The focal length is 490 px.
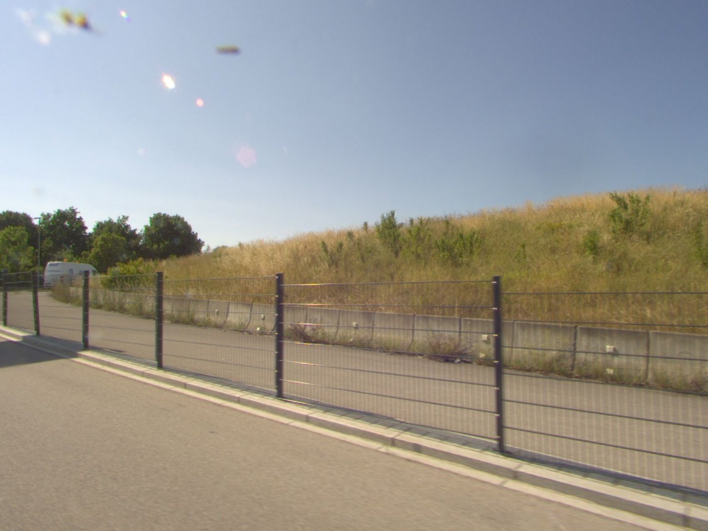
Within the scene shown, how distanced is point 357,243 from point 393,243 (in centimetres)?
146

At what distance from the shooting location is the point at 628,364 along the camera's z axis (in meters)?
7.52

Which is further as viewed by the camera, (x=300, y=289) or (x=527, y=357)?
(x=300, y=289)

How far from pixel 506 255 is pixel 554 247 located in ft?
4.83

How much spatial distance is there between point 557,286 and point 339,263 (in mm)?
8798

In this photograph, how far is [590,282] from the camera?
12.8 m

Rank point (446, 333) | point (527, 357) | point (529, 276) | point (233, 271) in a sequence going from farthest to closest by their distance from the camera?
point (233, 271) → point (529, 276) → point (446, 333) → point (527, 357)

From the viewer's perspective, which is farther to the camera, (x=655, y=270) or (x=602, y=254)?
(x=602, y=254)

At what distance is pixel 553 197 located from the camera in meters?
23.0

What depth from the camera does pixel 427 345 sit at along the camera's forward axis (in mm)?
9283

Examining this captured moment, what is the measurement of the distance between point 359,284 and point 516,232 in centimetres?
559

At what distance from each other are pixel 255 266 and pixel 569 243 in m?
12.1

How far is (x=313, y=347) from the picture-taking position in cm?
1022

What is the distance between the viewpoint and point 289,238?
27.0m

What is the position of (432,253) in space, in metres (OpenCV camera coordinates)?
(2.81, -0.42, 17.56)

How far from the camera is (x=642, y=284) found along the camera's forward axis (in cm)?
1194

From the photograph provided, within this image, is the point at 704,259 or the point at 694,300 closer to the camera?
the point at 694,300

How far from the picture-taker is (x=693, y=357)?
23.2 feet

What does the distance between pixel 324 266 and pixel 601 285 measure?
1043 cm

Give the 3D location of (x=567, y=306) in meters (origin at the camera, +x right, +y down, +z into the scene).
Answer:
(5.14, 0.96, 11.90)

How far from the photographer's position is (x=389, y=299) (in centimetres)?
1533

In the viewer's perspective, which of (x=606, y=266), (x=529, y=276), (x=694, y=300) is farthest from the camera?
(x=529, y=276)

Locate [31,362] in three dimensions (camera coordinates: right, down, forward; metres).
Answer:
(-5.10, 1.48, 7.56)
